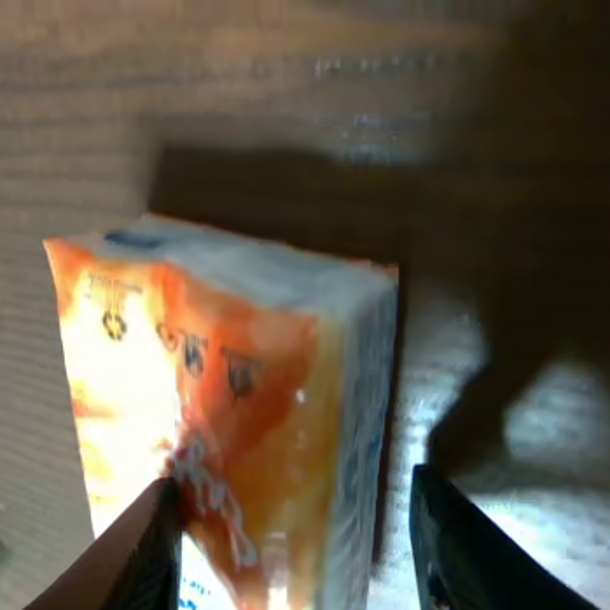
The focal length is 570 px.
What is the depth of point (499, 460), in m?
0.09
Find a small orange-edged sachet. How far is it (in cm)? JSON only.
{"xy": [229, 329], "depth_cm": 7.3}
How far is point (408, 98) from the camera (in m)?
0.08
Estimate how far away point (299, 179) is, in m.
0.09
